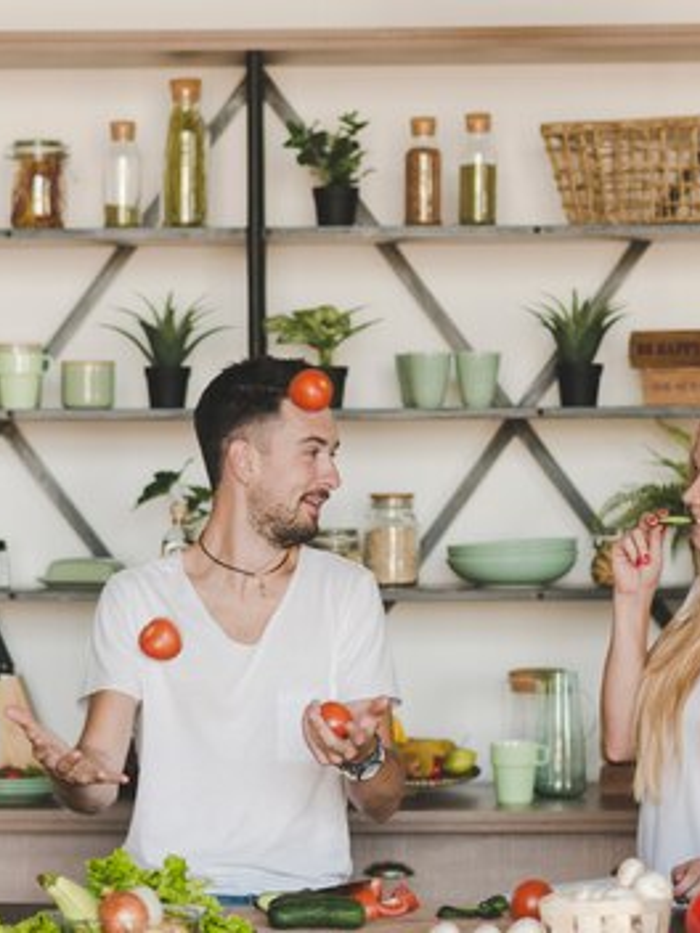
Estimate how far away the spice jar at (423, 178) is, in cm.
469.5
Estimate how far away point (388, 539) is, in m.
4.668
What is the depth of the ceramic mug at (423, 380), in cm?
464.8
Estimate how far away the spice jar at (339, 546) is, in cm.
467.8
